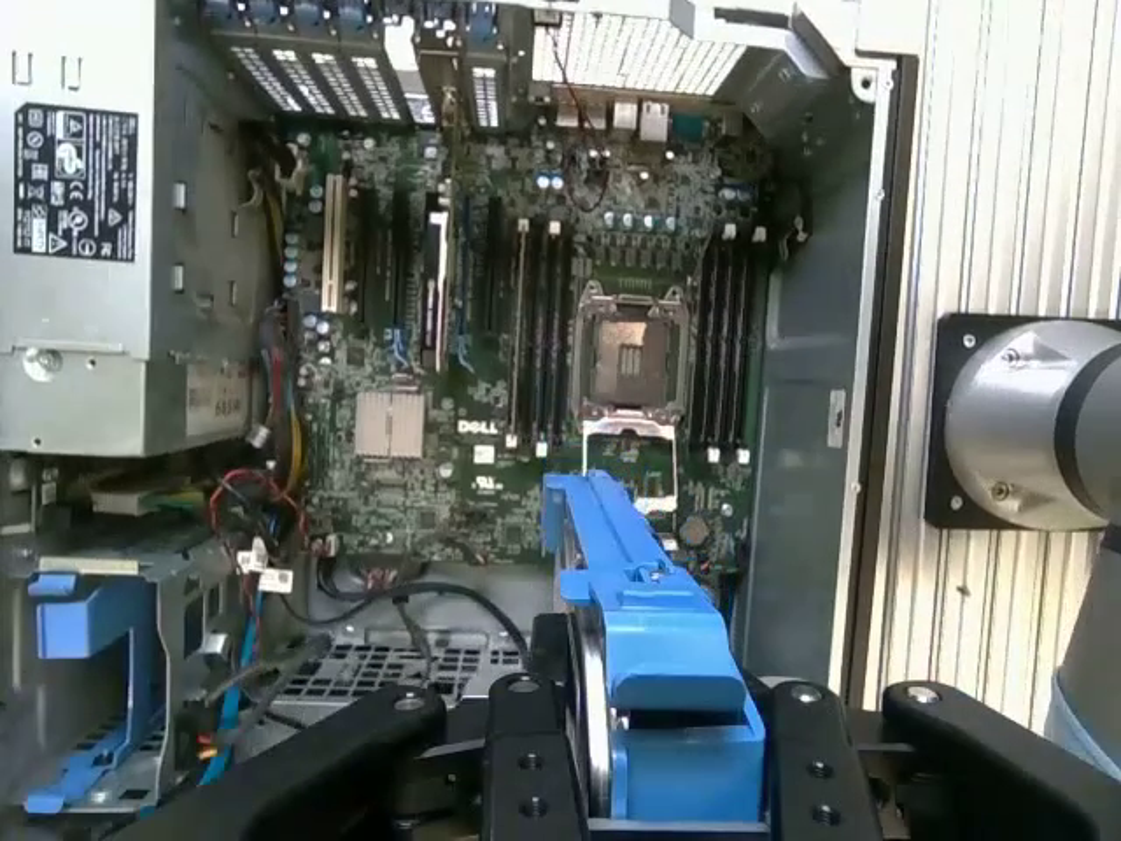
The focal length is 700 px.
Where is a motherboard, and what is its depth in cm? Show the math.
Position in the image: (531, 305)
Edge pixels: (297, 337), (759, 350)
Span in pixels = √((759 − 297)² + (350 − 337)²) = 462 px
Actual span ≈ 31.1 cm
Depth = focal length × actual span ÷ span in pixels = 700 × 31.1 ÷ 462 = 47.1 cm
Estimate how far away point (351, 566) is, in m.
0.482
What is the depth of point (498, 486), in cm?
47.8
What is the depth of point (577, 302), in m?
0.469
